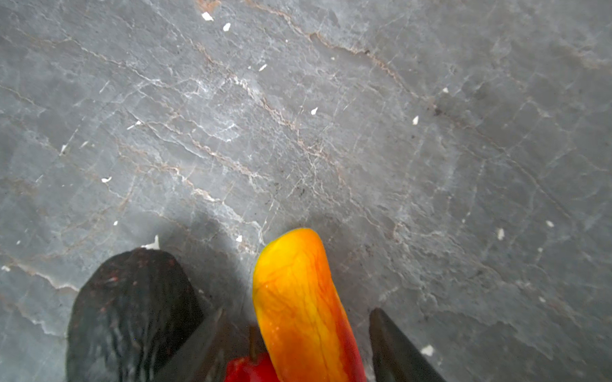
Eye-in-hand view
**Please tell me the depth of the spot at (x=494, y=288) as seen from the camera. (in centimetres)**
approx. 12.2 cm

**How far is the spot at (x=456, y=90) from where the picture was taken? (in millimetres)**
approx. 131 mm

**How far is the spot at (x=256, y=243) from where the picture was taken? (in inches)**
approx. 4.9 in

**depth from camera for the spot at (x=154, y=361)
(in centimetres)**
approx. 8.9 cm

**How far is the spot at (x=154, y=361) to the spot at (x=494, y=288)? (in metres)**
approx. 0.160 m

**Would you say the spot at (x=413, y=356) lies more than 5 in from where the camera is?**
no

